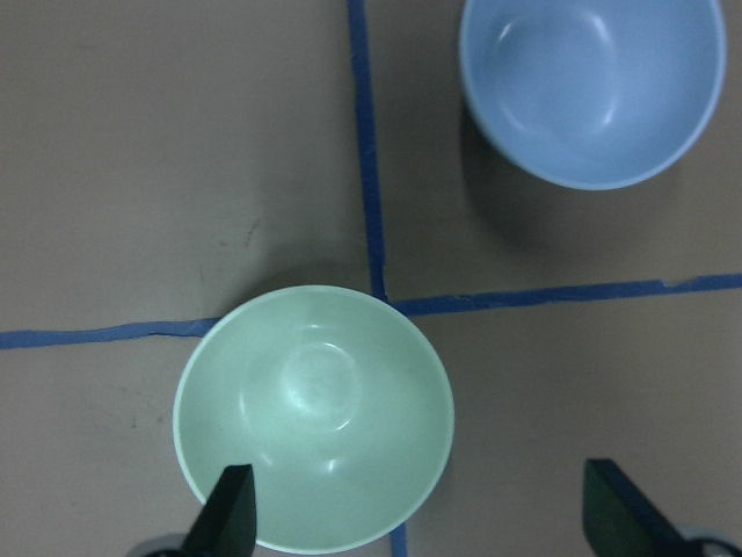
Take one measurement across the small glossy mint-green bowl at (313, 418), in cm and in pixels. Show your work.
Physical size ≈ 13.6 cm
Edges: (205, 336), (424, 500)
Apparent size = √((424 - 205)² + (500 - 336)²) = 274 px
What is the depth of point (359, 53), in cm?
30.2
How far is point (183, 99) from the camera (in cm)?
29.7
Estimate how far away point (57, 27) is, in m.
0.29
